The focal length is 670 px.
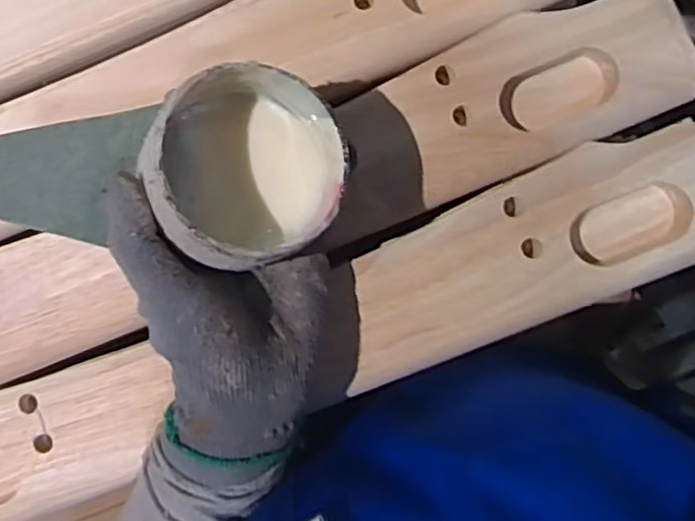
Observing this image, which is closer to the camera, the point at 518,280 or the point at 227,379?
the point at 227,379

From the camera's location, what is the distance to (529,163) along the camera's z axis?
344 mm

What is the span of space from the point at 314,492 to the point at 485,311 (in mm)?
120

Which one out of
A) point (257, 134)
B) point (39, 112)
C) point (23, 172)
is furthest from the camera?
point (39, 112)

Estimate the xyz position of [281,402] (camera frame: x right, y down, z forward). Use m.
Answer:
(-0.030, 0.061, 0.299)

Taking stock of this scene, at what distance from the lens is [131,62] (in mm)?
338

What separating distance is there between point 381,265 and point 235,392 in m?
0.104

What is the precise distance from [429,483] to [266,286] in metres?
0.109

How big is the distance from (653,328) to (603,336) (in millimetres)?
41

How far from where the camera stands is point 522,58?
340 mm

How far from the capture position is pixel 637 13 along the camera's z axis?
336mm

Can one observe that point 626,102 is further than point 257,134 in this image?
Yes

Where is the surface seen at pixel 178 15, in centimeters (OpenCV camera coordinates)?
(-9.1, -13.3, 34.0)

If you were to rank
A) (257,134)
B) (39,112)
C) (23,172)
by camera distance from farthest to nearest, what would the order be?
(39,112) → (257,134) → (23,172)

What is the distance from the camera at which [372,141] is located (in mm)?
340

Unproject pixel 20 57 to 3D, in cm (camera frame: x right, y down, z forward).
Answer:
(-17.8, -11.0, 33.3)

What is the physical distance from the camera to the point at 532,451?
0.296 meters

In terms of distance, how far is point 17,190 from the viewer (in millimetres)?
262

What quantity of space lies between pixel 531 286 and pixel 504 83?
102 mm

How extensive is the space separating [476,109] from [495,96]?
0.038 feet

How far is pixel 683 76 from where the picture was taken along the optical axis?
0.342 meters

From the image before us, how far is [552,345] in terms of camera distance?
0.558m
